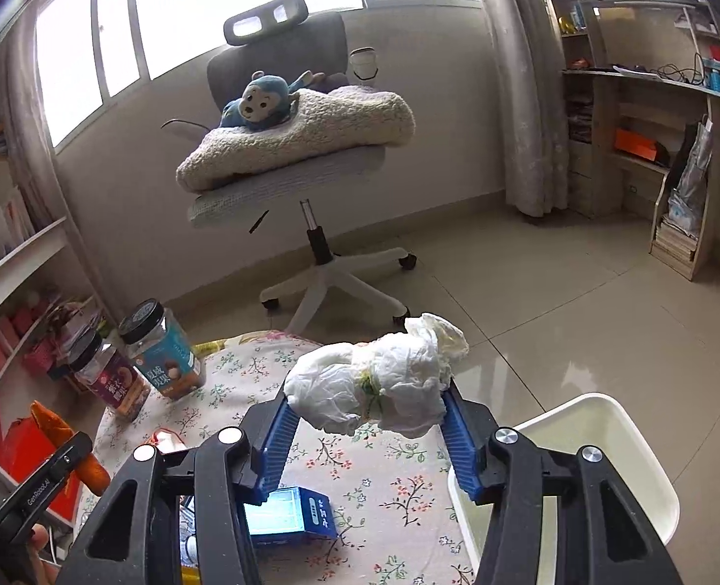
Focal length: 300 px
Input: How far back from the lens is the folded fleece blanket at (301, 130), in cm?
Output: 51.8
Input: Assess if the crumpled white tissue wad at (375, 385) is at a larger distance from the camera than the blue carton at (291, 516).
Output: No
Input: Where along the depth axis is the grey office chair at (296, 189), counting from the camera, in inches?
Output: 22.9
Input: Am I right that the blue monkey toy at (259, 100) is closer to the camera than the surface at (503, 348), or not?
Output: Yes
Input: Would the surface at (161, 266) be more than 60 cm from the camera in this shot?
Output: Yes
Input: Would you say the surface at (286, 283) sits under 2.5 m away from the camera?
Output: Yes
